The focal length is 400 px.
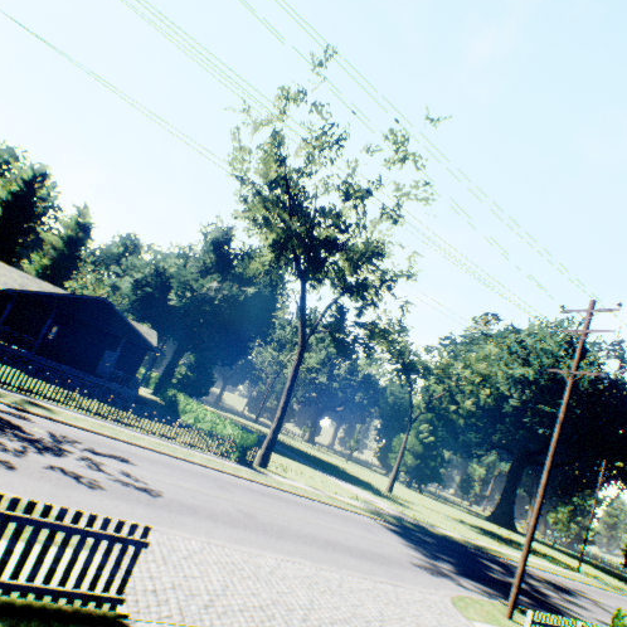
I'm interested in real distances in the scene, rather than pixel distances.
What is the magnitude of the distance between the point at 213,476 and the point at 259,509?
11.1 feet

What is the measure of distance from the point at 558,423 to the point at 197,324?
1610 inches

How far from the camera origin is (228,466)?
20144 mm

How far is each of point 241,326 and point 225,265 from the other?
8.39 meters

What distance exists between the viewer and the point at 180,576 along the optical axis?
708 centimetres

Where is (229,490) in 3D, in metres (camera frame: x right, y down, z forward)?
(-3.41, 7.16, 15.55)

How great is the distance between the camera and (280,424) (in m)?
26.0

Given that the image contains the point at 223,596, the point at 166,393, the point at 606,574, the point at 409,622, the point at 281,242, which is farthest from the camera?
the point at 606,574

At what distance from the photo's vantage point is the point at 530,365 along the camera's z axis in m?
63.3

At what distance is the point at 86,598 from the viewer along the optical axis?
511cm

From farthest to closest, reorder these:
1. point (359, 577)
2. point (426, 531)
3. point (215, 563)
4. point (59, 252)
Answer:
point (59, 252) → point (426, 531) → point (359, 577) → point (215, 563)

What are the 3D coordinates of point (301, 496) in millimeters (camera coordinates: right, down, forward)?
(-685, 9743, 20574)

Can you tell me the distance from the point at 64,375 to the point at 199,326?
70.1 feet

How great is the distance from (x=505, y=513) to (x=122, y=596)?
78.2 metres

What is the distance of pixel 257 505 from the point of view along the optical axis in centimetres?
1492

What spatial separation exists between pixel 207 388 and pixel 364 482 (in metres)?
25.7

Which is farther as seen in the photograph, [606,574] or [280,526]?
[606,574]

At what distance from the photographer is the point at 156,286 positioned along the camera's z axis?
47942 mm

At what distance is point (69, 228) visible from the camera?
65.9 metres

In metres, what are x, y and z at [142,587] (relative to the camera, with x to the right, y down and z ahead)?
(-2.86, 4.58, 6.25)

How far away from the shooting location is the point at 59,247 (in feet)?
213

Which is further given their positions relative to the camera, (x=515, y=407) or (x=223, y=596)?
(x=515, y=407)

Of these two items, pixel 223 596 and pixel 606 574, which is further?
pixel 606 574
